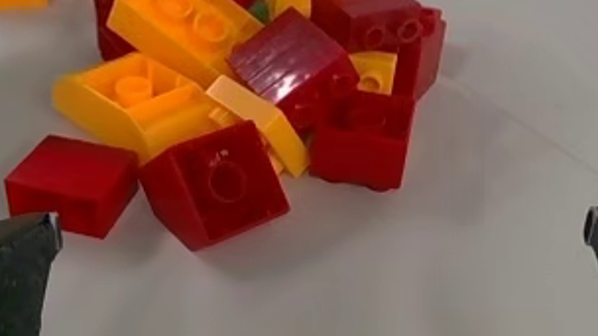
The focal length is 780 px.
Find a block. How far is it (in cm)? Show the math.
Location: (77, 179)
Edges: (10, 173), (131, 197)
Span in the image = √((131 - 10)² + (197 - 173)²) = 123 px
True span ≈ 3.6 cm
Depth = focal length · true span / span in the image = 780 · 3.6 / 123 = 22.8 cm
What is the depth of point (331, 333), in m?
0.211
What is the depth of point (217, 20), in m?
0.264
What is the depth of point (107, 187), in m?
0.228
